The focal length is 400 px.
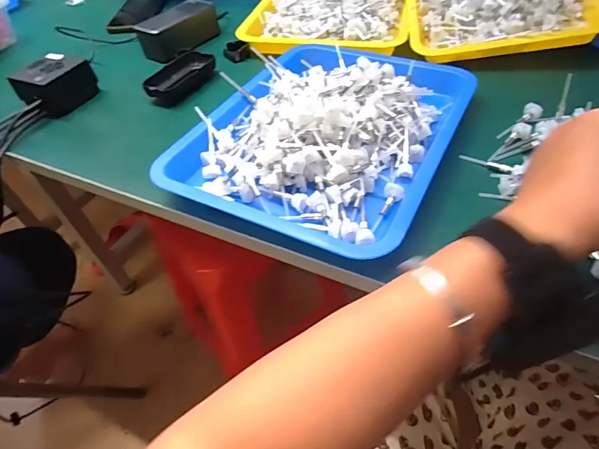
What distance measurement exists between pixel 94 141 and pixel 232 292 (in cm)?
31.0

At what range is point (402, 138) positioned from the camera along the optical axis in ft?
1.339

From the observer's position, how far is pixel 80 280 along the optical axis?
1.266m

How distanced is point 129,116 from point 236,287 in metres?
0.310

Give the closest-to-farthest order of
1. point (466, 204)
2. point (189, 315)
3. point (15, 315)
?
point (466, 204)
point (15, 315)
point (189, 315)

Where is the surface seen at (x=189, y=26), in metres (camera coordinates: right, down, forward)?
(-0.175, -0.319, 0.649)

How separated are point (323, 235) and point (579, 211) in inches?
7.89

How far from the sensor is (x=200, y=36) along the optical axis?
2.201 ft

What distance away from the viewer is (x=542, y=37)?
496 mm

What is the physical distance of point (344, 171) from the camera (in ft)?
1.250

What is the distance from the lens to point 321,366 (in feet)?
0.636

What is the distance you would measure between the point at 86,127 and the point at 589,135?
582mm

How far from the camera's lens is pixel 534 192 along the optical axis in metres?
0.227

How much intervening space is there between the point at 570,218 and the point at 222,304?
0.589 m

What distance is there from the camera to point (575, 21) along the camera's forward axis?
510 millimetres

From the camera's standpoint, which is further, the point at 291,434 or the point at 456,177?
the point at 456,177

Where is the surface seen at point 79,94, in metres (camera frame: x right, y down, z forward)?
(-0.309, -0.184, 0.584)

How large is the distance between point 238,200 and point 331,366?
0.241 meters

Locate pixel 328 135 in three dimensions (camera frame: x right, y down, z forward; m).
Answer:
(0.031, -0.091, 0.405)

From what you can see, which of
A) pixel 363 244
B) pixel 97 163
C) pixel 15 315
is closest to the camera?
pixel 363 244

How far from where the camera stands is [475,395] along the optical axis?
2.136ft

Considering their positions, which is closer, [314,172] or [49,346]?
[314,172]

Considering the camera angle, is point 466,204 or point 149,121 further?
point 149,121
